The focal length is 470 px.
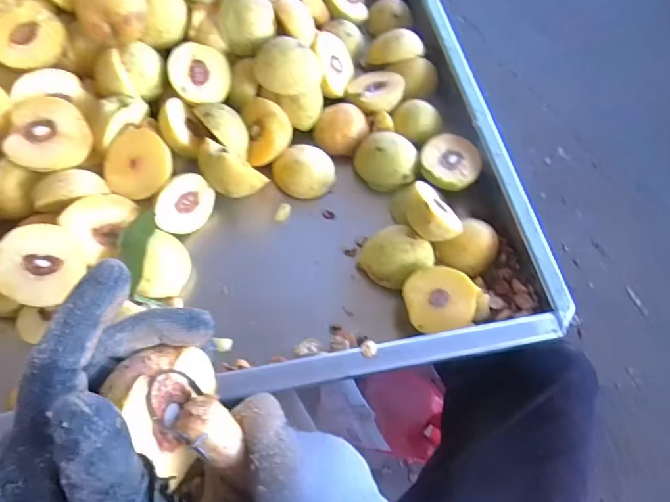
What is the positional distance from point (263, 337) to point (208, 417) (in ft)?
0.76

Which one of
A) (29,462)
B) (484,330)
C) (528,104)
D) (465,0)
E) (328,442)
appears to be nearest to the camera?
(29,462)

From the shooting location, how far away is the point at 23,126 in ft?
1.43

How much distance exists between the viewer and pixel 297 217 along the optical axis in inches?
20.03

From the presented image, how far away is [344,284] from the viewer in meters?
0.48

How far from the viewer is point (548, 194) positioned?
102.2cm

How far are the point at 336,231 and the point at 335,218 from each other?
0.02m

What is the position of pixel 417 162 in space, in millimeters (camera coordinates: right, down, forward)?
(91, -97, 522)

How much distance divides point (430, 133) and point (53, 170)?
39.4 cm

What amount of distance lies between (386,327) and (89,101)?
377 millimetres

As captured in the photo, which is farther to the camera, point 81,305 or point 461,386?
point 461,386

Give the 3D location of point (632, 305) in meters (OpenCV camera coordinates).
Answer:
(0.558, 0.103, 0.889)

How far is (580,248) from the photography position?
961 millimetres

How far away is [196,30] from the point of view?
0.52 m

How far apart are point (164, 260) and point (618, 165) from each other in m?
1.00

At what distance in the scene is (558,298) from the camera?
1.421 ft

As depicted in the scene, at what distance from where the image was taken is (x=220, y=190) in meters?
0.48

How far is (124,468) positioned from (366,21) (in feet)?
2.08

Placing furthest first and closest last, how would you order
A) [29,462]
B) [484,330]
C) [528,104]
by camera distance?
[528,104] > [484,330] > [29,462]

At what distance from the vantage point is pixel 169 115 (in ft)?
1.55

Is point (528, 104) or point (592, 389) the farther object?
point (528, 104)

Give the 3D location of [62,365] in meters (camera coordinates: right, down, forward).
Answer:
(-0.105, 0.044, 0.183)

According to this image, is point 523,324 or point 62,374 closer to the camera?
point 62,374
